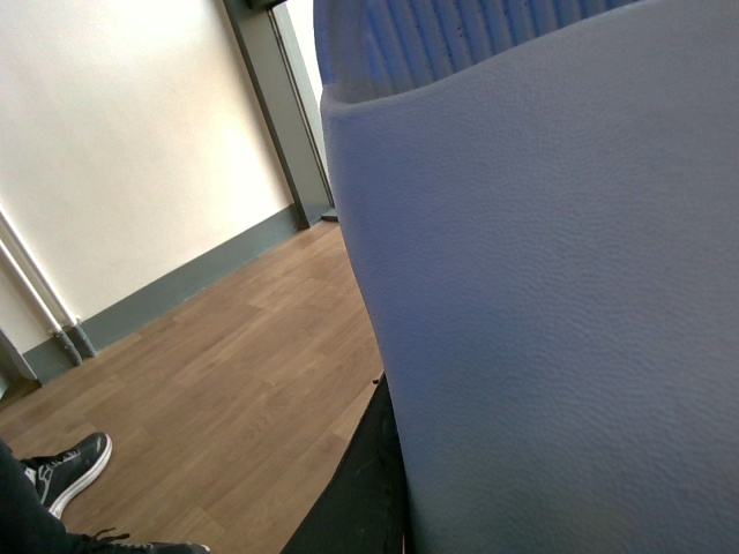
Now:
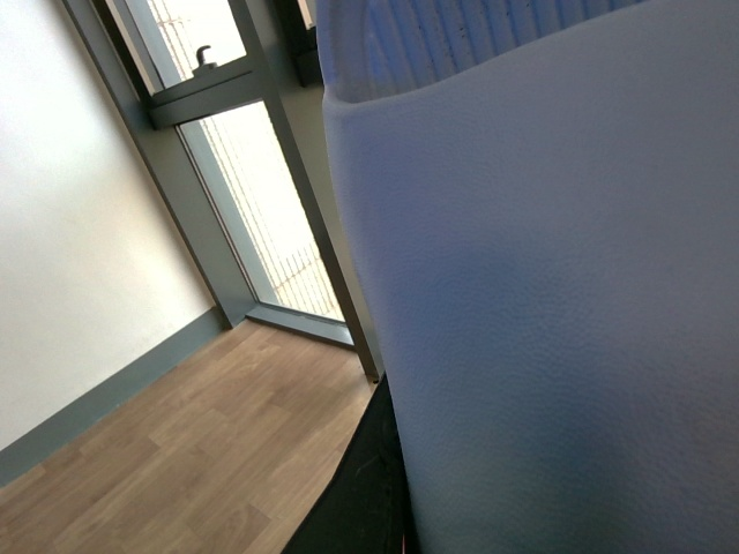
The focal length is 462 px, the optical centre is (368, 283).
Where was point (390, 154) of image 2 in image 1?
moved
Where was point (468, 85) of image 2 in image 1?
moved
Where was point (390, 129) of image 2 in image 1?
moved
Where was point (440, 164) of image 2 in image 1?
moved
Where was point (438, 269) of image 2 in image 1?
moved
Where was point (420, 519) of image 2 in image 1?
on the gripper
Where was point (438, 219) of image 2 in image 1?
moved
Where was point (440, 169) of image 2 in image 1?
moved
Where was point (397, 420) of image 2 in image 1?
on the gripper
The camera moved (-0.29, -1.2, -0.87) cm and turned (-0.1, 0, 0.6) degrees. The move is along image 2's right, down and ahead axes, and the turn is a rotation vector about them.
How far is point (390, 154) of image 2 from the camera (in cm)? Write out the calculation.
Same point in image 1: it moved, so can't triangulate
Depth by eye ≈ 6.9 cm
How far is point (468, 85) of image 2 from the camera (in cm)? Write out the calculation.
Same point in image 1: it moved, so can't triangulate
Depth by eye ≈ 6.8 cm
